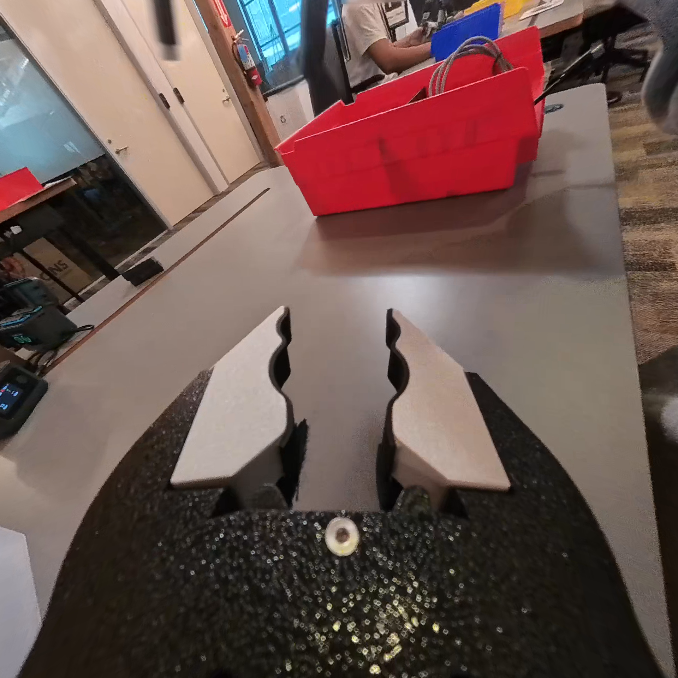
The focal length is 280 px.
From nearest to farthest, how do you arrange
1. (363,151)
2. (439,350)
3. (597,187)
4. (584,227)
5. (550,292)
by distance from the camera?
(439,350) → (550,292) → (584,227) → (597,187) → (363,151)

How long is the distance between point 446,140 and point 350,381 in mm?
267

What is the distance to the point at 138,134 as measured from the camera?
131.57 inches

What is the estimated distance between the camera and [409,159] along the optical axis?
31.8 cm

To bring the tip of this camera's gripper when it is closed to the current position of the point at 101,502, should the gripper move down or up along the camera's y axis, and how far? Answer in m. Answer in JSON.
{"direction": "down", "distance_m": 0.049}

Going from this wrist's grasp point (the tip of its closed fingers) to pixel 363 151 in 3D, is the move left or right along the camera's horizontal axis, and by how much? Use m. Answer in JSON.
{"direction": "right", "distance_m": 0.028}

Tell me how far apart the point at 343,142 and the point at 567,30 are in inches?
63.14

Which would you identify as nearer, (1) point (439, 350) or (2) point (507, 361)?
(1) point (439, 350)

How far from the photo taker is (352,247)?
340 millimetres

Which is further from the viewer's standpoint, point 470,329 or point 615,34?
point 615,34

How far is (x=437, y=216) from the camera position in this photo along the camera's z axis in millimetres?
324

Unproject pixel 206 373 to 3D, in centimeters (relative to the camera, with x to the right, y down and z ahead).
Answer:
(-4.2, 1.1, 9.0)

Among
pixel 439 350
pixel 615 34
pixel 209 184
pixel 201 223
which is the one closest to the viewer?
pixel 439 350

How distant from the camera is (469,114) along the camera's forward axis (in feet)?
0.871

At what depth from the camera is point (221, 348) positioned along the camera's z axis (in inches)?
11.31

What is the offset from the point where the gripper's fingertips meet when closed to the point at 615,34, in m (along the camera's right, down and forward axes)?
(1.959, -2.142, 1.863)

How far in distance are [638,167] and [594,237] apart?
191.2 centimetres

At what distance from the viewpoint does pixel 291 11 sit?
408.1 cm

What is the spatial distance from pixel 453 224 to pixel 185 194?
15.012 ft

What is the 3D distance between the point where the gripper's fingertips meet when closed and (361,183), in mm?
283

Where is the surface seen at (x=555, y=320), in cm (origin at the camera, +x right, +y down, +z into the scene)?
(14.1, -1.2, 18.5)

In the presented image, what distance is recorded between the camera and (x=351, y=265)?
1.034ft

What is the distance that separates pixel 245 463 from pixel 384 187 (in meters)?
0.373

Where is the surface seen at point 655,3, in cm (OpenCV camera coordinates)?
(19.7, -20.9, 17.7)

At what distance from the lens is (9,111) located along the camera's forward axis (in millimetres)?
2535

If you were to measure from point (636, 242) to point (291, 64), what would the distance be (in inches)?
198.41

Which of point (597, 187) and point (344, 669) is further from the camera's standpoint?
point (597, 187)
